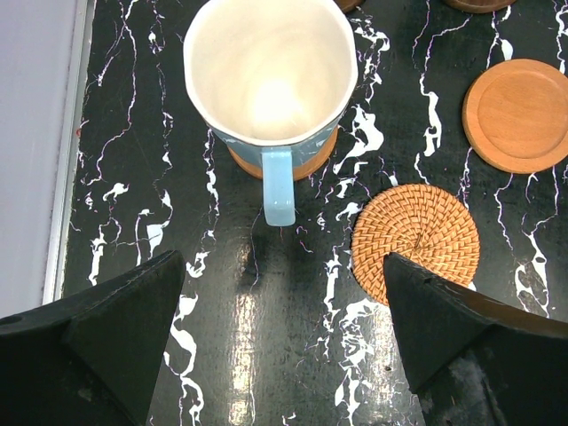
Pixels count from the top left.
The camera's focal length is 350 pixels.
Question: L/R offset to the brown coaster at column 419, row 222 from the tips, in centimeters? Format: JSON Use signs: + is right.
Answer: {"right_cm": 10.4}

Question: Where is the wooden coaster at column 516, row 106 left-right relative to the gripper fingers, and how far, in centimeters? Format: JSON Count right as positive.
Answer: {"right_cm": 18.1}

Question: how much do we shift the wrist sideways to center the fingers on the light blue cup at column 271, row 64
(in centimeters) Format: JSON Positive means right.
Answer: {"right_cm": -0.9}

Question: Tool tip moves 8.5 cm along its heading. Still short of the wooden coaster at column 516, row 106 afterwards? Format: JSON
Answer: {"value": true}

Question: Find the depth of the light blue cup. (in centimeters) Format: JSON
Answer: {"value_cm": 23.1}

